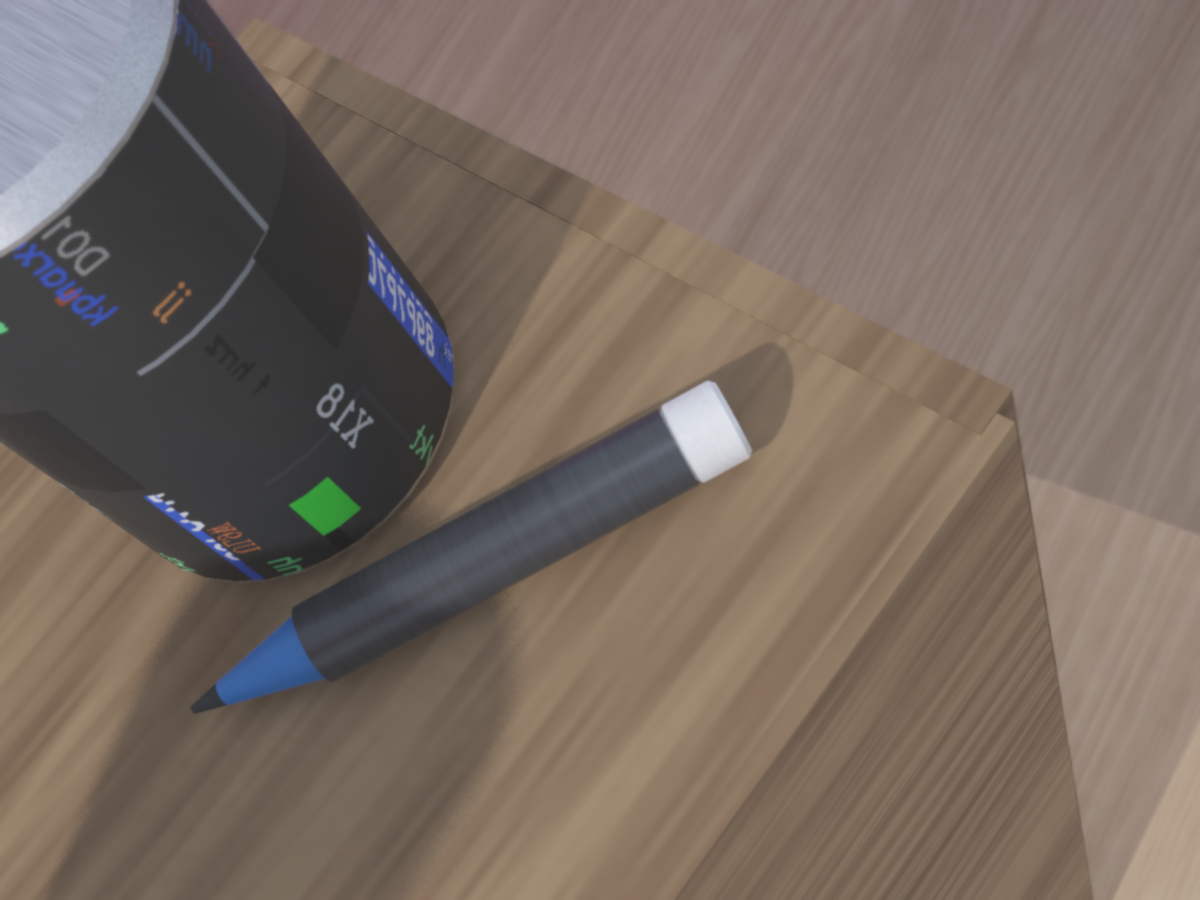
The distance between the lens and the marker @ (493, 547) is 10.5 in.
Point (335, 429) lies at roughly 10.4 in from the camera.
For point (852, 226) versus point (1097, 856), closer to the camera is point (1097, 856).
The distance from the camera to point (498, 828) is 10.1 in.
